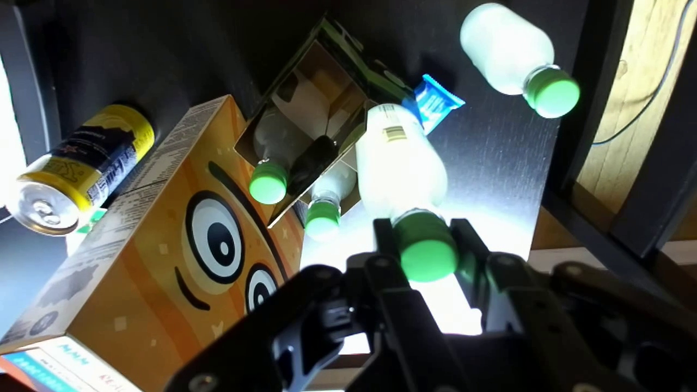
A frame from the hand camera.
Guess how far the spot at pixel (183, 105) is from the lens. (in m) About 0.415 meters.
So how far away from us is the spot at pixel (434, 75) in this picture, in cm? About 39.5 centimeters.
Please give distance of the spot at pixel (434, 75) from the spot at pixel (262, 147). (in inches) About 7.5 inches.
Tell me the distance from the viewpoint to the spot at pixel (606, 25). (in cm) About 38.9 centimeters.
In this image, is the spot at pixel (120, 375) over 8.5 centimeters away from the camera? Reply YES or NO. YES.
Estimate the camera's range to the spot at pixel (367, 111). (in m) About 0.274 meters.
